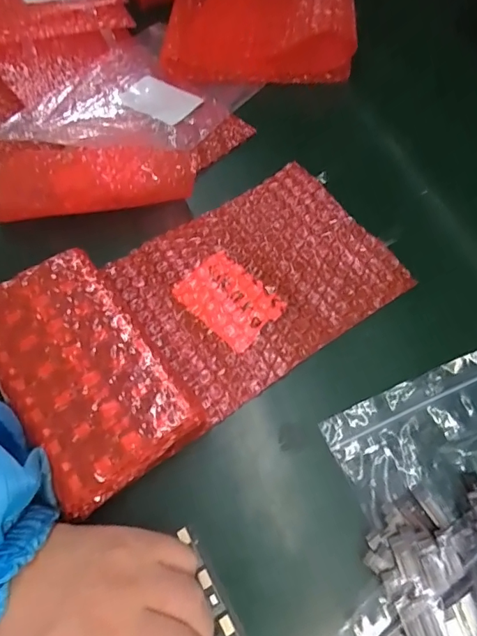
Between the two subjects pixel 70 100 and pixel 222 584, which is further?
pixel 70 100

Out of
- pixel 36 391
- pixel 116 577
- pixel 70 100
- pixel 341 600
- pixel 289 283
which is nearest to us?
pixel 116 577

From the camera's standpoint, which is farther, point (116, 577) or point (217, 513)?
point (217, 513)

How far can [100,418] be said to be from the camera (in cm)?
25.7

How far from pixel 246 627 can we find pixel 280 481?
6.9 centimetres

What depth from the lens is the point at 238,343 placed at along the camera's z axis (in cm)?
30.3

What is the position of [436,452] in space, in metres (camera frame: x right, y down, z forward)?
(0.114, 0.077, 0.268)

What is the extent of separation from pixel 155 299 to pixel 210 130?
173mm

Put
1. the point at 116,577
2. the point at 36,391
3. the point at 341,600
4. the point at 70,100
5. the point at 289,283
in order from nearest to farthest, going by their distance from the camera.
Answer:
1. the point at 116,577
2. the point at 341,600
3. the point at 36,391
4. the point at 289,283
5. the point at 70,100

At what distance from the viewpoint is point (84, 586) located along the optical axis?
20.8 cm

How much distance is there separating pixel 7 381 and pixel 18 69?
1.055 feet

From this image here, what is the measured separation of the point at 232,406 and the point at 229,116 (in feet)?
0.880

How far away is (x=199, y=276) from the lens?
327 mm

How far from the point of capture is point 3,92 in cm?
42.9

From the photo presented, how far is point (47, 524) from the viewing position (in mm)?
231

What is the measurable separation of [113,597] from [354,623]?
0.357ft

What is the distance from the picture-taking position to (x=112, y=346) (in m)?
0.277

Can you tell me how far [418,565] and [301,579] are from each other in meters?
0.059

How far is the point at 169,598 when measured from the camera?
214mm

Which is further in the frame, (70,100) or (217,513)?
(70,100)

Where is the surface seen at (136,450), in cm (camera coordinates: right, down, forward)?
(-5.4, 6.9, 24.9)

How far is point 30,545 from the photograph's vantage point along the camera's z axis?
0.707ft

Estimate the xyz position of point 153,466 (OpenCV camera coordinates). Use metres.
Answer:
(-0.049, 0.085, 0.272)
